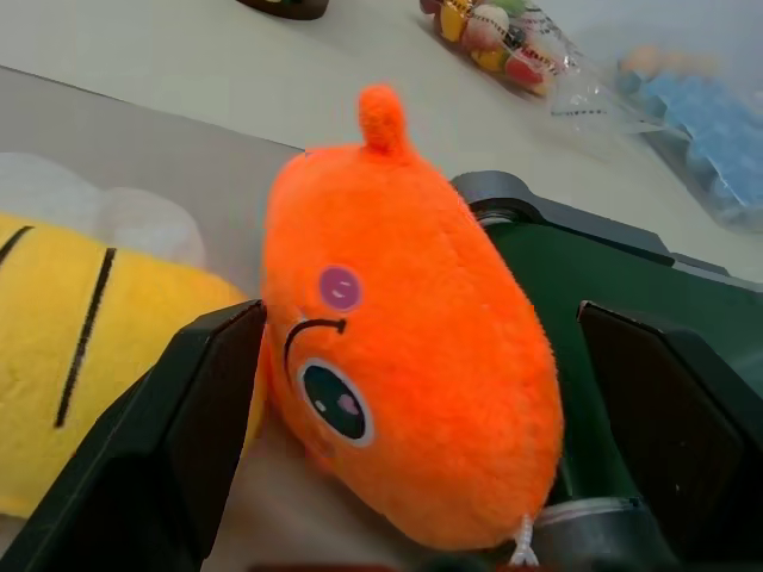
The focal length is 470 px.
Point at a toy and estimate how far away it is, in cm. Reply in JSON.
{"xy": [404, 370], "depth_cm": 8.9}
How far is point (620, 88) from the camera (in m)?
0.538
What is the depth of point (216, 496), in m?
0.076
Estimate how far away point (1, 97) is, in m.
0.178
